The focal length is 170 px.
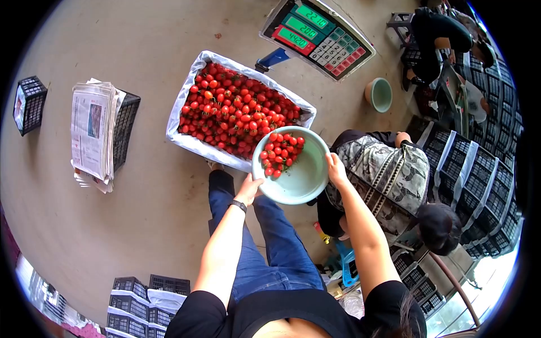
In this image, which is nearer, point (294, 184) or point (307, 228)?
point (294, 184)

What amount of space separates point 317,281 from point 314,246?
157.5 centimetres

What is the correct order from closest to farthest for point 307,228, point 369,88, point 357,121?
point 369,88 < point 357,121 < point 307,228

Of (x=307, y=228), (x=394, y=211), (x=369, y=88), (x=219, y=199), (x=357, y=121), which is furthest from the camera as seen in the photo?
(x=307, y=228)

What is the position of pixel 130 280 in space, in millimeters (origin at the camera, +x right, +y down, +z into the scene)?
(-1641, 1305, 1340)

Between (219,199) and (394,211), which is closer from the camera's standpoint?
(394,211)

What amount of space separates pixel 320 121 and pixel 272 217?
73.0 centimetres

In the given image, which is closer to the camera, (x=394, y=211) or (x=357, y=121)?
(x=394, y=211)

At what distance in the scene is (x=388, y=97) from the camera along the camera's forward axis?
1.082 m

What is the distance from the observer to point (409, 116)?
4.073 ft

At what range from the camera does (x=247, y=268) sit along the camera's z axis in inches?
19.08

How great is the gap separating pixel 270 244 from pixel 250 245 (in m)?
0.115

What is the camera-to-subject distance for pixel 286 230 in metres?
0.666

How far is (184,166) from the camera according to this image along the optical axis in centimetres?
101.0

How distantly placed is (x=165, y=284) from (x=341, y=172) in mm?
2057

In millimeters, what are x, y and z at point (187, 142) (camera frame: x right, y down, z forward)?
(-281, -116, 589)

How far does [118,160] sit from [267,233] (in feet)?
3.091

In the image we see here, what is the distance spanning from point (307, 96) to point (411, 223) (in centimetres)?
90.4

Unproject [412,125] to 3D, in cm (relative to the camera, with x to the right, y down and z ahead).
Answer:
(153.3, -50.5, 124.1)

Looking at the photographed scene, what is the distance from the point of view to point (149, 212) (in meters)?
1.134

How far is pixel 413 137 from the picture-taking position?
1.270 metres

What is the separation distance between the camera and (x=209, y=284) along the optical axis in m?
0.278

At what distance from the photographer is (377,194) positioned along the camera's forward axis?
54.4 centimetres
